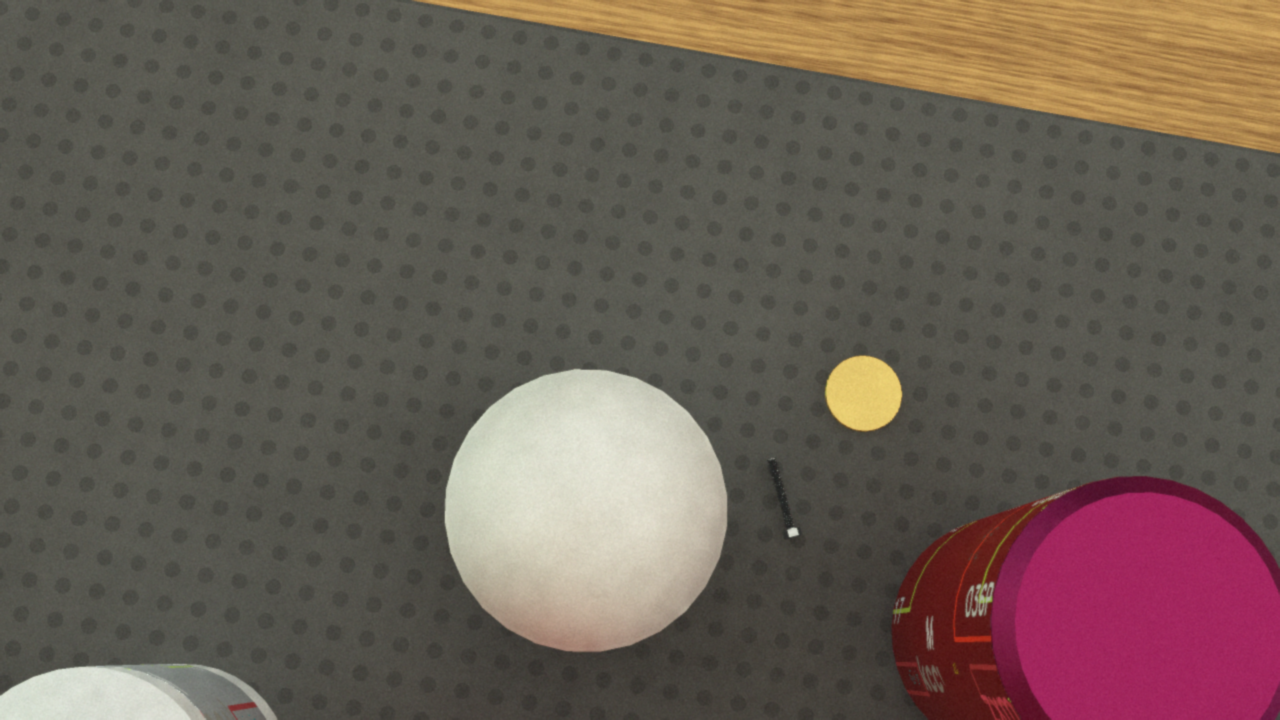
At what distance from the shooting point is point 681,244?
18.88 inches

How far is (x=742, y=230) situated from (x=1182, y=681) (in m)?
0.195

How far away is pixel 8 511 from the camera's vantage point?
459 mm

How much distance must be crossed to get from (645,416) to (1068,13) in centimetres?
118.1

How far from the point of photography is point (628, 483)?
1.291 feet

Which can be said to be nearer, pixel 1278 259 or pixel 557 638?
pixel 557 638

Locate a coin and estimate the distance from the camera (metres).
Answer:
(863, 393), 0.471 metres

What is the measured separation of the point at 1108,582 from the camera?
0.344m

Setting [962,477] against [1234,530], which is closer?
[1234,530]

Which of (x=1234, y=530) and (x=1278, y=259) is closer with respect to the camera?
(x=1234, y=530)

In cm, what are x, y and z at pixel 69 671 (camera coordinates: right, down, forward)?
(-12.7, 7.0, 36.2)

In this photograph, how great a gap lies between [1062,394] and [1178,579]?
13.6cm

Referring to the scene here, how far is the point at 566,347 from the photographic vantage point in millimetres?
473

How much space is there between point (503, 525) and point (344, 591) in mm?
84

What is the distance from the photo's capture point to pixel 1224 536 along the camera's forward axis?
0.347 m

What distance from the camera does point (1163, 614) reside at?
0.343 metres

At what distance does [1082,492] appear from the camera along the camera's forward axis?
0.350 meters

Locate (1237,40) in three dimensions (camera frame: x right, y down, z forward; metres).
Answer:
(0.543, -0.290, 1.472)
